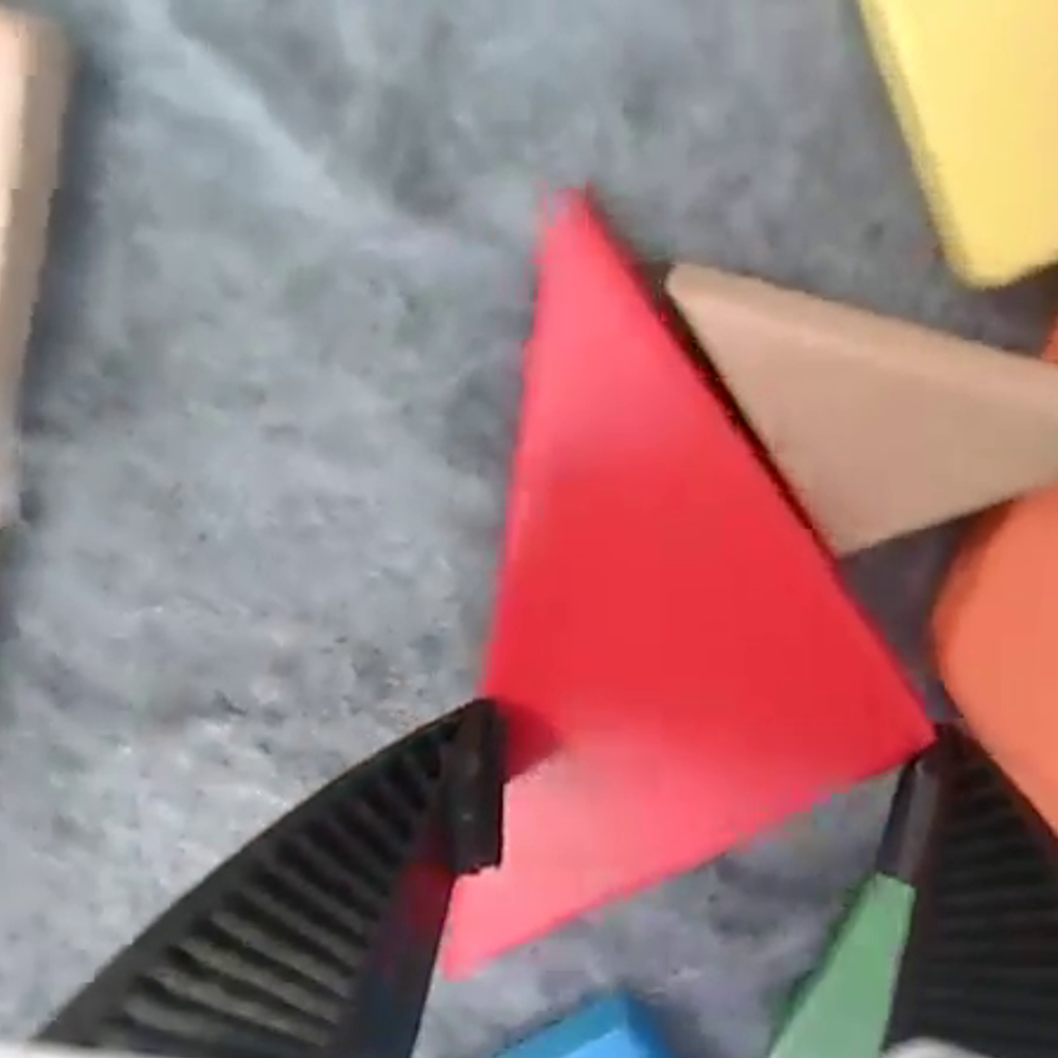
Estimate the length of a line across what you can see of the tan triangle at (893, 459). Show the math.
Physical size ~ 2.4 cm
Endpoints: (870, 546), (930, 328)
Apparent size = sqrt((930 - 870)**2 + (546 - 328)**2) = 226 px
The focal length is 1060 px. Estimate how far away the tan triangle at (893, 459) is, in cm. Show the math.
Distance = focal length * physical size / apparent size = 1060 * 2.4 / 226 = 11.3 cm
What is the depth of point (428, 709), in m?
0.130
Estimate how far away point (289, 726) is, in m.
0.132
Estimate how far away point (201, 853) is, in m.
0.138
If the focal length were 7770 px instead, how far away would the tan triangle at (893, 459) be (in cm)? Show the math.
Distance = focal length * physical size / apparent size = 7770 * 2.4 / 226 = 82.5 cm
